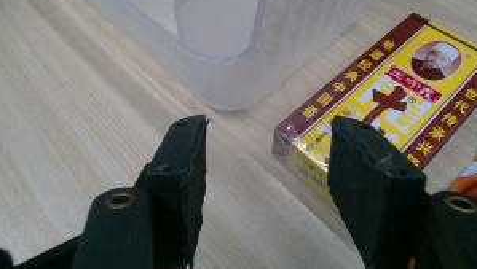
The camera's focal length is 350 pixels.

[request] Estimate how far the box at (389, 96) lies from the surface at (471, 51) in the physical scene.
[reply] about 5.8 centimeters
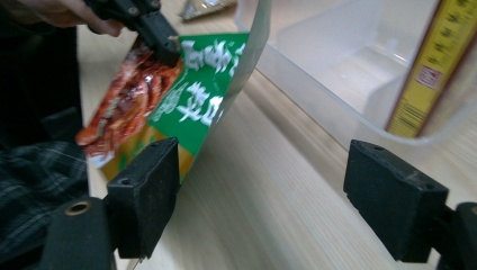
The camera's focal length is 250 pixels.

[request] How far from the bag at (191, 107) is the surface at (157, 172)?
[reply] about 9.7 centimeters
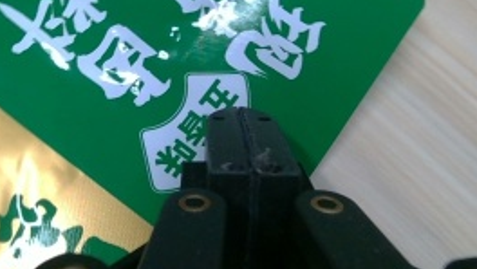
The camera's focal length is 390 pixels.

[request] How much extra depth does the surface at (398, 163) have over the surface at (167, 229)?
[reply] about 5.8 centimeters
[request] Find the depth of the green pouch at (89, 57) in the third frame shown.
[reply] about 12.6 centimeters
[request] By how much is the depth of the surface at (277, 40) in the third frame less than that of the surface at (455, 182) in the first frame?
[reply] 3.5 centimeters
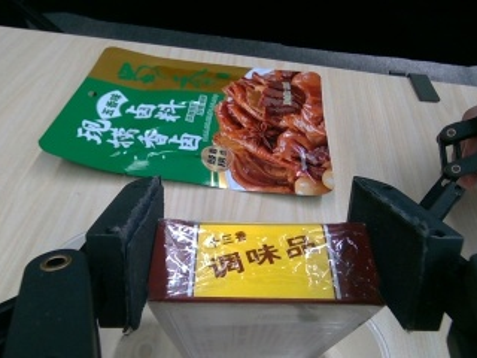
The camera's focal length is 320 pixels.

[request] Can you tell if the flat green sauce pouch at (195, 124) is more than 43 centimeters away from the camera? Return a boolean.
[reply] false
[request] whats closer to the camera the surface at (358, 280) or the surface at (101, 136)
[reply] the surface at (358, 280)
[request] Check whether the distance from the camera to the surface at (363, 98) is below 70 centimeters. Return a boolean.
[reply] true
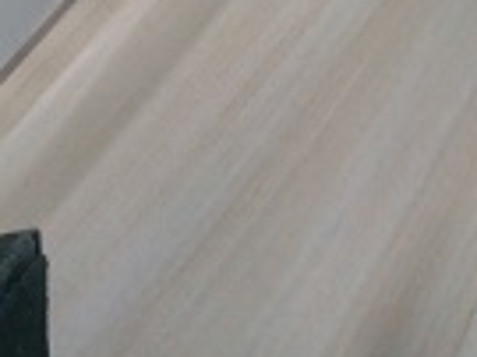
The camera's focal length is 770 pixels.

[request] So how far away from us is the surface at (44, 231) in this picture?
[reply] about 15.7 centimeters
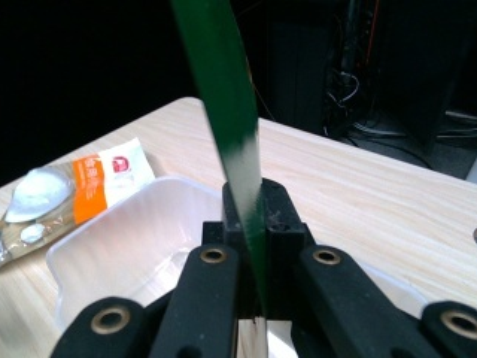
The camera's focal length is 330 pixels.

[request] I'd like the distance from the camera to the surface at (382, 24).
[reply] about 148.5 centimeters
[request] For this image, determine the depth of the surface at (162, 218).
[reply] about 30.5 centimeters
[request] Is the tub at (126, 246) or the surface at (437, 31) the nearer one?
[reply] the tub at (126, 246)
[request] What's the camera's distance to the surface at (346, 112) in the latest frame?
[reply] about 161.5 centimeters
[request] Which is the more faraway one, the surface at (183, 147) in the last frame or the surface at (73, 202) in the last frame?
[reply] the surface at (183, 147) in the last frame
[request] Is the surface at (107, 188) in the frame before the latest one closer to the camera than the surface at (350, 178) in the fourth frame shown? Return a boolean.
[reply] true
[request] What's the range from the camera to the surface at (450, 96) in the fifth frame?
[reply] about 17.9 centimeters
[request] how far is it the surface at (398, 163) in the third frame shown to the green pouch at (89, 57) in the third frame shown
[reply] about 10.3 centimeters
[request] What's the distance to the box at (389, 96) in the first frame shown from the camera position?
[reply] about 17.0 centimeters
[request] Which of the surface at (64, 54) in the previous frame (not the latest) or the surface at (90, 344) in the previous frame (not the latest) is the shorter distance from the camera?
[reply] the surface at (90, 344) in the previous frame (not the latest)
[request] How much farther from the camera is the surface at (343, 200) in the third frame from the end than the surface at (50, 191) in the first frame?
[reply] 8.9 centimeters
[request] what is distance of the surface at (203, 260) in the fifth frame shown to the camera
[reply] about 15.5 centimeters
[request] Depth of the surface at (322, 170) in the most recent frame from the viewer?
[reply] about 43.3 centimeters
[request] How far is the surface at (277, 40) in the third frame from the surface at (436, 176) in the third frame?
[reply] about 6.4 centimeters
